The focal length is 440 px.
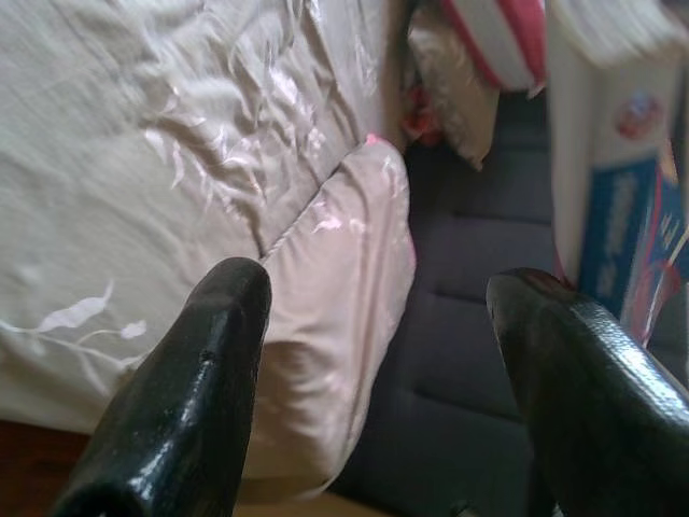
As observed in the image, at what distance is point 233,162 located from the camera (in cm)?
50.5

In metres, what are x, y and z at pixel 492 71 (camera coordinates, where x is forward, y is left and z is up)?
(0.964, -0.333, 0.428)

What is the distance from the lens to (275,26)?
547 millimetres

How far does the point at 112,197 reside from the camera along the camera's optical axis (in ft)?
1.186

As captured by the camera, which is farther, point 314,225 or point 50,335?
point 314,225

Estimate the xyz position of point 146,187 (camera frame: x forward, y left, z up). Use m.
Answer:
(0.395, 0.184, 0.067)

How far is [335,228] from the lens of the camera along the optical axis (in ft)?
2.127

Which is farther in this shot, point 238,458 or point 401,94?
point 401,94

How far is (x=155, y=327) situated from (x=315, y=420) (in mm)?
255

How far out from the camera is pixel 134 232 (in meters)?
0.389

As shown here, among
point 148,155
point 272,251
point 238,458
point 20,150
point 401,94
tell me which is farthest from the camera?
point 401,94

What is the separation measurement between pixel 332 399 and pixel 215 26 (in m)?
0.481

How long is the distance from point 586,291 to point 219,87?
1.506ft

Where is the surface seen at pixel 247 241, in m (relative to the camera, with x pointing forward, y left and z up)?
(0.564, 0.129, 0.024)

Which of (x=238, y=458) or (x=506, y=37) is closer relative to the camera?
(x=238, y=458)

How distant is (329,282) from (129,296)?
26.8 centimetres

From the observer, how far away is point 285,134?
0.615m

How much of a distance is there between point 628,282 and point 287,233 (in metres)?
0.552

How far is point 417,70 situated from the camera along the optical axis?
102.9 centimetres

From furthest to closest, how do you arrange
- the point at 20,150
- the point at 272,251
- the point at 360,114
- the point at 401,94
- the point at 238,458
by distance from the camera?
the point at 401,94 > the point at 360,114 > the point at 272,251 > the point at 20,150 > the point at 238,458

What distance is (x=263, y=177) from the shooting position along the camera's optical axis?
57.3 centimetres

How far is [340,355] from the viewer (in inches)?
24.23

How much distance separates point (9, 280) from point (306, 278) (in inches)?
12.70
